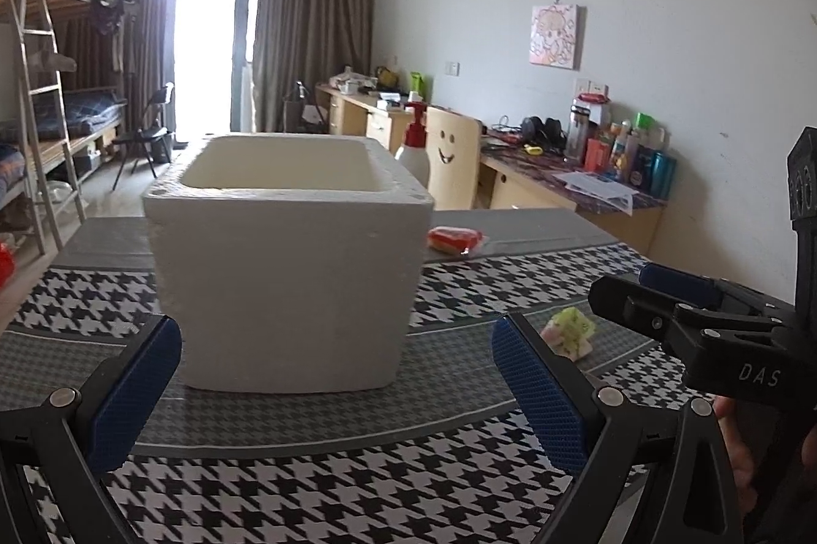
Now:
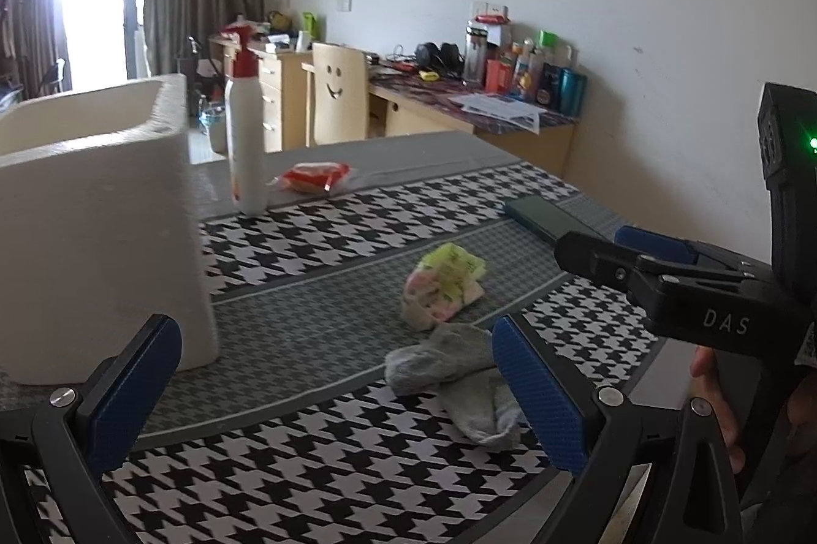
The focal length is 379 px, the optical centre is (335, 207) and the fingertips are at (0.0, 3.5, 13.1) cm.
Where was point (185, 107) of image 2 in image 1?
[411, 176]
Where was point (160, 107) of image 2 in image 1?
[391, 173]
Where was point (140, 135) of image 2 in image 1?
[402, 198]
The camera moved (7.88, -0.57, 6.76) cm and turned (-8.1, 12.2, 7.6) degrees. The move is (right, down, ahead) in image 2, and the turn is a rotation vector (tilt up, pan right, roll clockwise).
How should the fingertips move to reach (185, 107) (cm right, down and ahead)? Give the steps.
Same point in image 1: (411, 176)
Lens distortion: too large to triangulate
Estimated depth ~ 19.8 cm
Right of the camera ~ -8.5 cm
Down from the camera ~ -5.7 cm
From the fingertips = (right, down, depth) - fingertips = (-8.5, -5.7, 19.8) - (0.0, 3.5, 13.1) = (-8.5, -9.2, 6.7) cm
Is that point where the fingertips would close? no
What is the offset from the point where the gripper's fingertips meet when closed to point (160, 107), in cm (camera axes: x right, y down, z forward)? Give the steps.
Same point in image 1: (391, 173)
Lens distortion: too large to triangulate
Estimated depth ~ 19.5 cm
Right of the camera ~ -10.0 cm
Down from the camera ~ -5.7 cm
From the fingertips = (right, down, depth) - fingertips = (-10.0, -5.7, 19.5) - (0.0, 3.5, 13.1) = (-10.0, -9.2, 6.4) cm
Is that point where the fingertips would close? no
